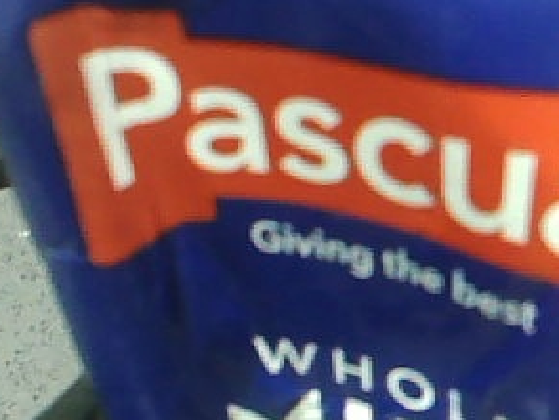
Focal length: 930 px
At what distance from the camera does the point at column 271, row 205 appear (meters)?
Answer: 0.070 m
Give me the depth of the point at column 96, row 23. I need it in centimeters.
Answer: 6.3 cm
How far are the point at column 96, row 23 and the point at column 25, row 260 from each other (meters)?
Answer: 0.294 m
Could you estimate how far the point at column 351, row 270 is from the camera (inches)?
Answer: 2.8 in
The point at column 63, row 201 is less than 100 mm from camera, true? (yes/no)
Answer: Yes
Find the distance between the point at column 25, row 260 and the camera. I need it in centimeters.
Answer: 34.5 cm
